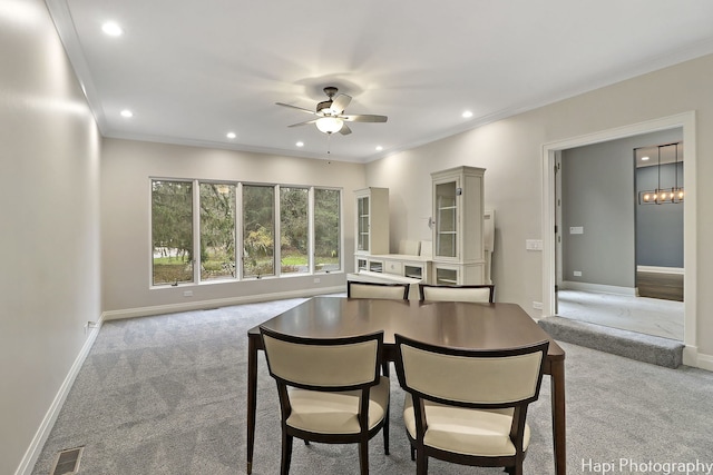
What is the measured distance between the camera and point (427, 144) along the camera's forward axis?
19.7ft

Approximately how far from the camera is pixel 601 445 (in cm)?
205

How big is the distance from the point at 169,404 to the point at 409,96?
3896mm

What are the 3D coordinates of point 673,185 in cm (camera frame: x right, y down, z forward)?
(731, -121, 796)

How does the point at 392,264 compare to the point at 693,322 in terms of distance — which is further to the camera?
the point at 392,264

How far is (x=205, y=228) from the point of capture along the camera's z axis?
606cm

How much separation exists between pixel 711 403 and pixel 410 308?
7.75 ft

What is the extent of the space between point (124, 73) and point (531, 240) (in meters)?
4.97

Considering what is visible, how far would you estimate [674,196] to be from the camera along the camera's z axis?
7598mm

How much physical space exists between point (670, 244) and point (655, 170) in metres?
1.78

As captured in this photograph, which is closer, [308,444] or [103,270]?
[308,444]

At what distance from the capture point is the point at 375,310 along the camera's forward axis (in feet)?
7.43

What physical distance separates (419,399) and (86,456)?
6.69 ft

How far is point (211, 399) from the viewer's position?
269cm

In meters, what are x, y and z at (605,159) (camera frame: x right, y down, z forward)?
(4.53, -1.42, 6.29)

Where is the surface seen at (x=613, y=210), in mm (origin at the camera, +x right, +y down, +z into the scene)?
(4606, -480, 6191)

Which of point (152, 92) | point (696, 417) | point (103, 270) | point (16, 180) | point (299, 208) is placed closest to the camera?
point (16, 180)

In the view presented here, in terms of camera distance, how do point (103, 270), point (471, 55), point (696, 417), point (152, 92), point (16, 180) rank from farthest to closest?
point (103, 270), point (152, 92), point (471, 55), point (696, 417), point (16, 180)

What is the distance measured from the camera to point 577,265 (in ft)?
22.1

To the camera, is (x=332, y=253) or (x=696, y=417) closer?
(x=696, y=417)

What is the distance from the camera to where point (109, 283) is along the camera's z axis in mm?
5242

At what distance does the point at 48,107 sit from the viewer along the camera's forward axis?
247cm

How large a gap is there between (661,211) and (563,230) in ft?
11.6
